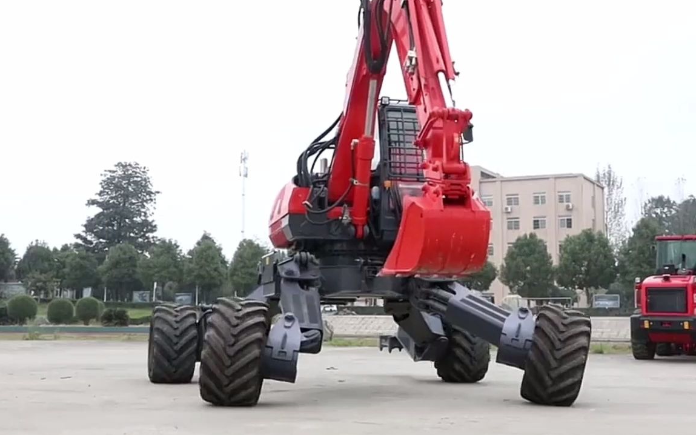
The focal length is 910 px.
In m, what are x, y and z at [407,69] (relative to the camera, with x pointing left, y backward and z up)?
(-0.61, -9.30, 1.52)

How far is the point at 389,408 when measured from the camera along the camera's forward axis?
875 centimetres

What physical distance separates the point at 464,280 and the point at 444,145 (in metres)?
2.56

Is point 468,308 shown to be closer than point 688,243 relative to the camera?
Yes

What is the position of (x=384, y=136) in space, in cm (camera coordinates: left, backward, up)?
(-44, -1096, 98)

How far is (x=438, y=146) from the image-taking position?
8476mm

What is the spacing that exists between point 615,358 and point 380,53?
39.6 ft

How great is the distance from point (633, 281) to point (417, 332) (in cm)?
4181

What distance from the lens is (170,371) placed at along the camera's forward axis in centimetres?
1141

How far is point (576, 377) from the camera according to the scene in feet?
28.6

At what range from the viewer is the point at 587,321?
8.79 m

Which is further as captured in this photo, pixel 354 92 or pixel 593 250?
pixel 593 250

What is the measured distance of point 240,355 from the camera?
8458 millimetres

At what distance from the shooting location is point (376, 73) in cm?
1071

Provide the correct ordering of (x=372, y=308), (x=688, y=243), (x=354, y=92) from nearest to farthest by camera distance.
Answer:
(x=354, y=92) → (x=688, y=243) → (x=372, y=308)

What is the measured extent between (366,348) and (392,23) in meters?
16.9

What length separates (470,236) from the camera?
8456 millimetres

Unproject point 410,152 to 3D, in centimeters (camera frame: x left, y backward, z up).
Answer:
(-75, -1092, 78)

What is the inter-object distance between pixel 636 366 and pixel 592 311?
28353 mm

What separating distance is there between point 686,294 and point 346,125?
34.1ft

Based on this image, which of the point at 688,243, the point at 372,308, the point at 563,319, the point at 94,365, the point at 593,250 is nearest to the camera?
the point at 563,319

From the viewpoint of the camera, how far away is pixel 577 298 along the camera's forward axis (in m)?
56.6
